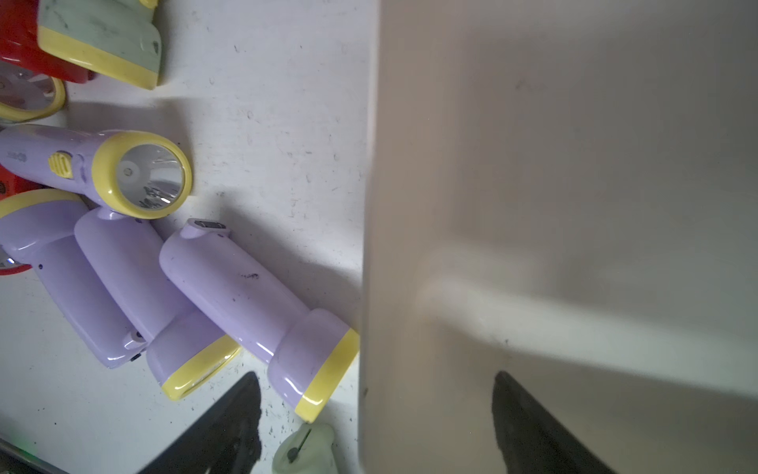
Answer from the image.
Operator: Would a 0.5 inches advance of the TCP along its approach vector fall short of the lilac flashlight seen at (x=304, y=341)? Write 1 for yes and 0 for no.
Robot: 1
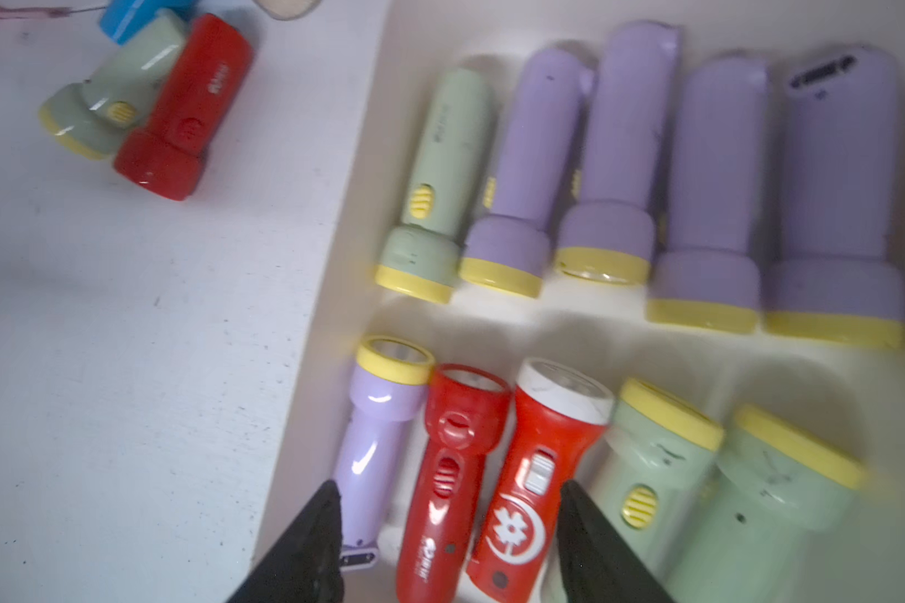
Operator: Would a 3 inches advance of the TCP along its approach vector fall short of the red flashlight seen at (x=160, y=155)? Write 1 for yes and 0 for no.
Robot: 1
